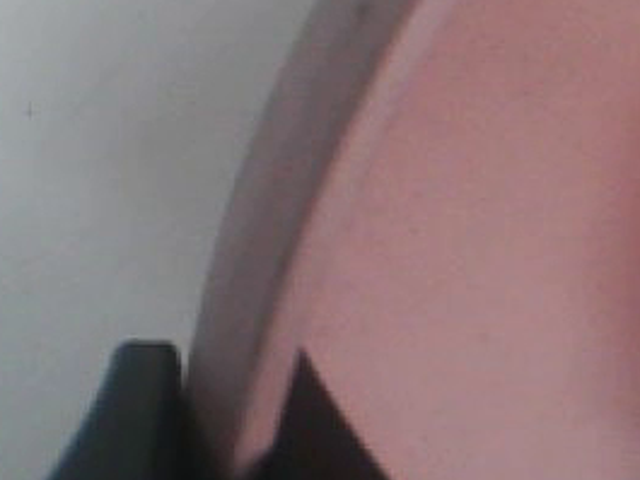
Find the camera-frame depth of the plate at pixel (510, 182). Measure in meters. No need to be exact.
0.13 meters.
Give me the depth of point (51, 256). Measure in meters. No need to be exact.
0.20 meters.
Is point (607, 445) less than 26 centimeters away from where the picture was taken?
Yes.
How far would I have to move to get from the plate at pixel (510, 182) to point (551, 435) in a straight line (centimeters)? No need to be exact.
3 centimeters.
